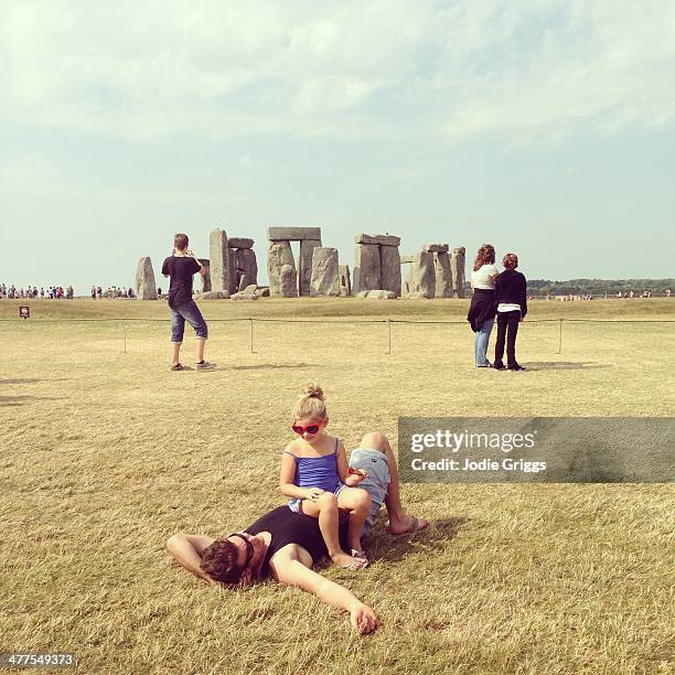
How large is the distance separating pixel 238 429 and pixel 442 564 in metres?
2.87

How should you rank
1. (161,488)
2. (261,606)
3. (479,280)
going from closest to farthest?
(261,606) → (161,488) → (479,280)

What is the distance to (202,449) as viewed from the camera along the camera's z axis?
496 centimetres

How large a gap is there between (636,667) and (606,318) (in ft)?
60.6

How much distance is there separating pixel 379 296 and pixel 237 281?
9.24m

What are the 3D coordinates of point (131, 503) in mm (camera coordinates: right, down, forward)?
(-1201, 969, 3871)

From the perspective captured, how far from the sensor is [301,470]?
327 cm

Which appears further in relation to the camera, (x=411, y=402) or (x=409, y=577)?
(x=411, y=402)

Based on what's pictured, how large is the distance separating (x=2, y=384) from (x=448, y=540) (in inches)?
269

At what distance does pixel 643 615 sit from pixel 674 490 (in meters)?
1.72

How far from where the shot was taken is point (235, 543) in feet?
9.32

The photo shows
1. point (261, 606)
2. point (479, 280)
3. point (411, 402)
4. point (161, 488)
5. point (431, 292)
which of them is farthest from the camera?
point (431, 292)

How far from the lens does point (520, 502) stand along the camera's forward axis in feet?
12.5

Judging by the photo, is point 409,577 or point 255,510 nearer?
point 409,577

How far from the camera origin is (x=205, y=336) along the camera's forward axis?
31.2 ft

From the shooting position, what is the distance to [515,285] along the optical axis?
30.2 ft

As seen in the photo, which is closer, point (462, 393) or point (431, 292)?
point (462, 393)

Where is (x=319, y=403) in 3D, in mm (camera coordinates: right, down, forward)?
(-87, 315, 3186)

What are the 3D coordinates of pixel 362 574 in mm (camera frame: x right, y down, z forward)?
(111, 1058, 2965)

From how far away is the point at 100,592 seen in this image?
2.79 m

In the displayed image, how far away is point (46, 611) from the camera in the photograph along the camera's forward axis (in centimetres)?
263

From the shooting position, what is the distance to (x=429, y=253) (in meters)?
32.6

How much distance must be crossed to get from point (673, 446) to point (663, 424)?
2.44 ft
